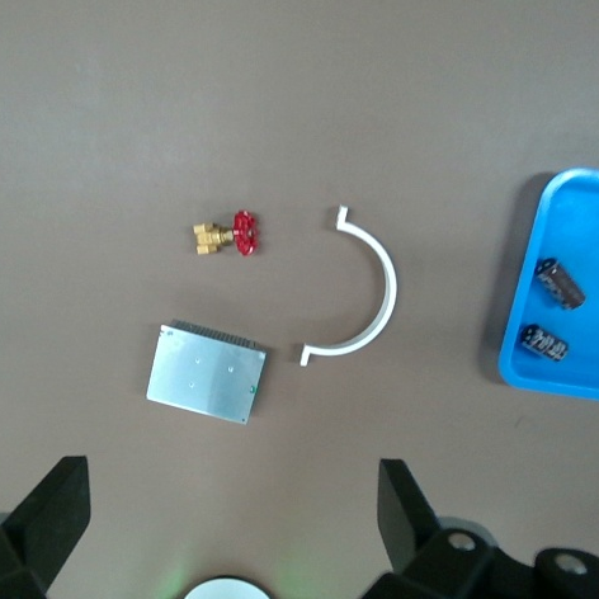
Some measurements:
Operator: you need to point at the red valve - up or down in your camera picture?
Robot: Up
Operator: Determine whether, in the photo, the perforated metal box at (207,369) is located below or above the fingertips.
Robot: Above
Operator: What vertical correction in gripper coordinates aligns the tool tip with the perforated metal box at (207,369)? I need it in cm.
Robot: Down by 6.1 cm
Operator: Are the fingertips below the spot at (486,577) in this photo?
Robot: No
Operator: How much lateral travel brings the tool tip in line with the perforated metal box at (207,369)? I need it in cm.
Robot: Left by 6.0 cm
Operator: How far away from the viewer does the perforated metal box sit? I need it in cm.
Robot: 60.0 cm
